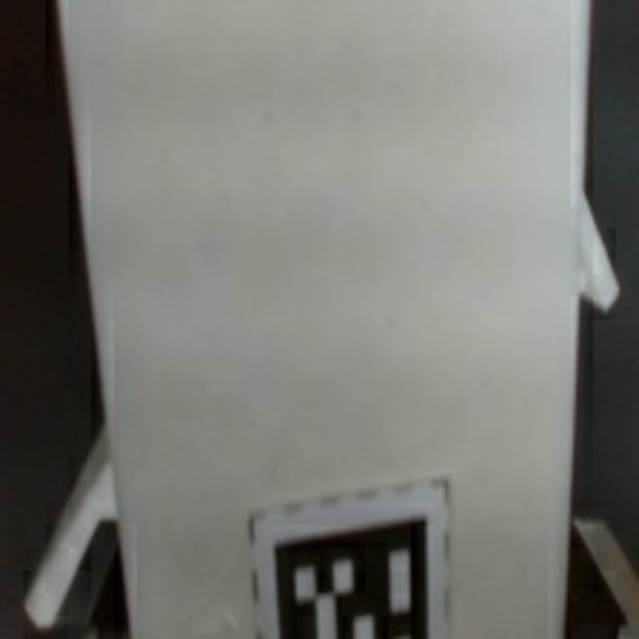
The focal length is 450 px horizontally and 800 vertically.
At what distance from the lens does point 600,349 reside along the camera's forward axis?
0.24 meters

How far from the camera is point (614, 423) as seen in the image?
0.24 metres

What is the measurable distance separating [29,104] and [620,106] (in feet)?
0.95

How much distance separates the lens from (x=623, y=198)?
23.2 centimetres

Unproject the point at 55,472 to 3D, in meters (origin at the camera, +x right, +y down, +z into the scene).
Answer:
(-0.137, 0.045, 0.230)

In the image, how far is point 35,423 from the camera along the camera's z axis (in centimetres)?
22.8

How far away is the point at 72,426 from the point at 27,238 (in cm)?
5.6

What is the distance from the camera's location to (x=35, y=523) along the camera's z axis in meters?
0.23

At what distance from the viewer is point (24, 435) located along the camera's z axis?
227 mm

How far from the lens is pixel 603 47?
22.3cm

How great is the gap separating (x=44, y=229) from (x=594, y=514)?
298mm

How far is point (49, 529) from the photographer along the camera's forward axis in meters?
0.23

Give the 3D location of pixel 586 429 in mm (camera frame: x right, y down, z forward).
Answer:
(140, 35, 243)

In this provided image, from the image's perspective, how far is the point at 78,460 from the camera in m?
0.23

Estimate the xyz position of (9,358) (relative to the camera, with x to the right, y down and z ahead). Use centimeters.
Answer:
(-15.7, 1.2, 22.5)

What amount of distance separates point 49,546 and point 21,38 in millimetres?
142

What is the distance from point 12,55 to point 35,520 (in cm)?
12.9

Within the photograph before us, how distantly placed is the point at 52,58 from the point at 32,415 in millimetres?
99
